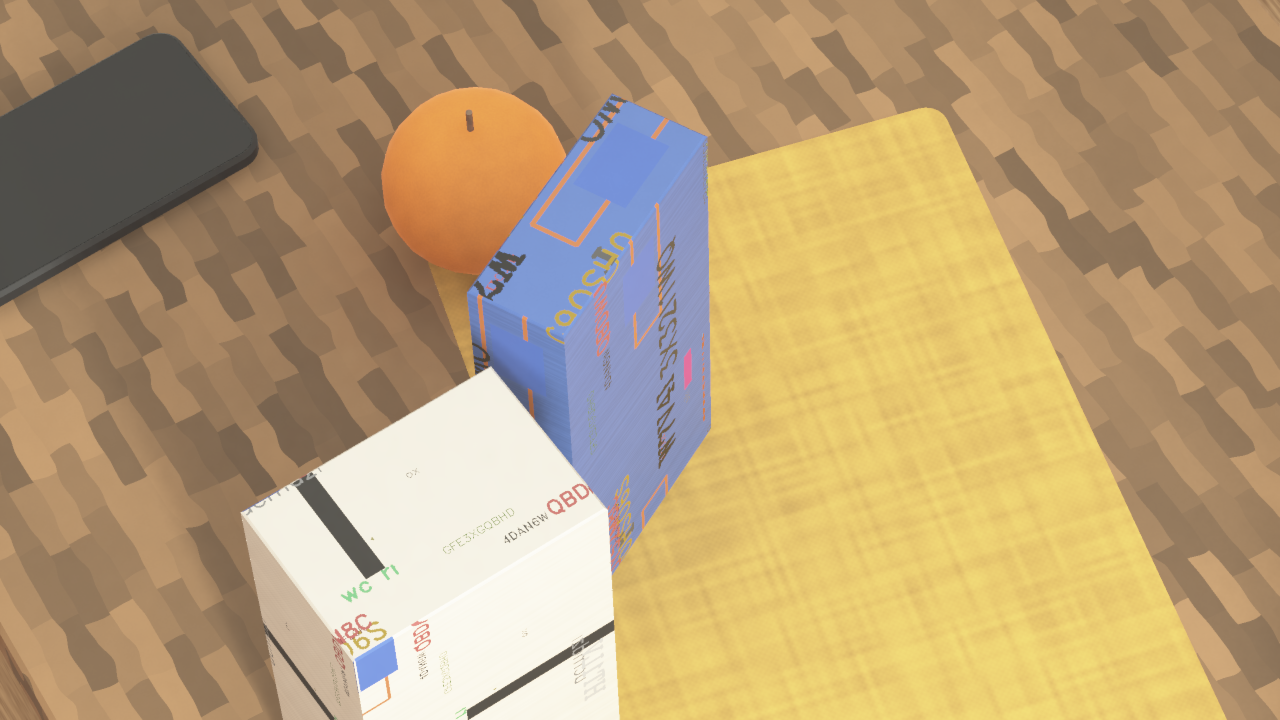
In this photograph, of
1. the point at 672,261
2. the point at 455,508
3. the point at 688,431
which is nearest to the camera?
the point at 455,508

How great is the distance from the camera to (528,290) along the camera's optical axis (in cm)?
125.9

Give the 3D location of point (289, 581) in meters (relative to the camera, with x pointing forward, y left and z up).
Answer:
(1.217, 0.108, -0.068)

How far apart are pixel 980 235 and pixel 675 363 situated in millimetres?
172

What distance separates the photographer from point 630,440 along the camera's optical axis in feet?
4.455

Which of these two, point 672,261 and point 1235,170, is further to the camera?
point 1235,170

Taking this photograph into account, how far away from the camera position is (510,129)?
144.0cm

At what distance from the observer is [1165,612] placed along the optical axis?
139.4 centimetres

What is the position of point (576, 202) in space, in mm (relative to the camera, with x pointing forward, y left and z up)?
(1277, 20, 51)

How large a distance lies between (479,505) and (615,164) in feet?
0.428

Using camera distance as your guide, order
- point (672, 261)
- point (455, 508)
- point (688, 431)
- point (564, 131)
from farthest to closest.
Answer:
1. point (564, 131)
2. point (688, 431)
3. point (672, 261)
4. point (455, 508)

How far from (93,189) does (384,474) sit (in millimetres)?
309

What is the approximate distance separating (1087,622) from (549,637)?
0.743 ft

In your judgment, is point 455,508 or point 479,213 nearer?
point 455,508

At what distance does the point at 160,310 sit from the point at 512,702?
0.270m

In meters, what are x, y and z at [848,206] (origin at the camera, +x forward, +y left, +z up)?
(1.494, -0.079, 0.058)

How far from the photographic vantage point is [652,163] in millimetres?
1285

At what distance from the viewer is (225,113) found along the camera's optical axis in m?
1.514

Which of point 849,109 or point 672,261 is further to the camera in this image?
point 849,109

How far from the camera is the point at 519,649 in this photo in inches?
49.49

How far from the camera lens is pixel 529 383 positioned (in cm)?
128.4

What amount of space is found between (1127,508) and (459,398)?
0.951 ft

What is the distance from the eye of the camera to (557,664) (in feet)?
4.202
